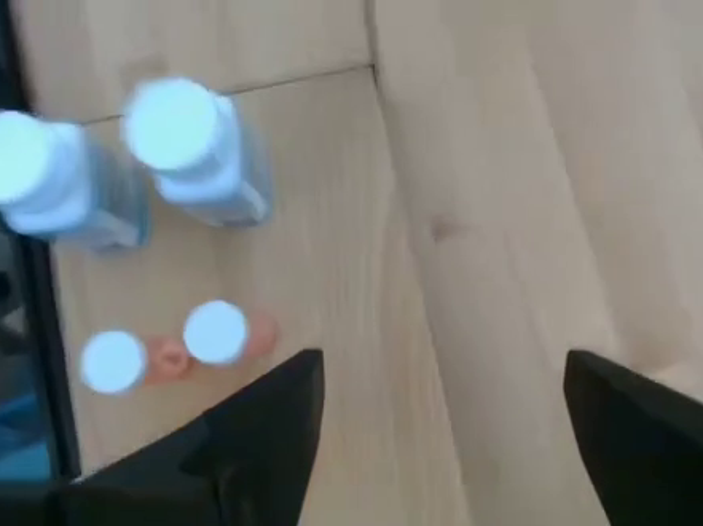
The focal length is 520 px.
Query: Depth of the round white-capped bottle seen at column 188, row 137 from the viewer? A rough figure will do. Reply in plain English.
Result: In camera coordinates, the round white-capped bottle seen at column 188, row 137 has a depth of 0.21 m.
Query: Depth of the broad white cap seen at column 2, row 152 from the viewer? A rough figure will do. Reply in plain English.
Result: In camera coordinates, the broad white cap seen at column 2, row 152 has a depth of 0.21 m.
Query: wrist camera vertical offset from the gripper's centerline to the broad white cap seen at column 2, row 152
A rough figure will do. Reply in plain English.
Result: The TCP, moving up or down in the tool frame to center on the broad white cap seen at column 2, row 152, needs to go 0.03 m up.
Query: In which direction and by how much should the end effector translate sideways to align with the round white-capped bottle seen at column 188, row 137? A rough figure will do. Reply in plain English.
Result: In the left-right direction, the round white-capped bottle seen at column 188, row 137 is displaced from the claw by 0.09 m left.
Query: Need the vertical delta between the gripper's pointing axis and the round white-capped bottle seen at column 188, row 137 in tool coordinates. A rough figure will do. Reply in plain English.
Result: The TCP, moving up or down in the tool frame to center on the round white-capped bottle seen at column 188, row 137, needs to go 0.04 m up.
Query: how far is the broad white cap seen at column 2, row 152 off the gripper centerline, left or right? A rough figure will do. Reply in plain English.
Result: To line the gripper up with the broad white cap seen at column 2, row 152, it needs to move 0.17 m left.
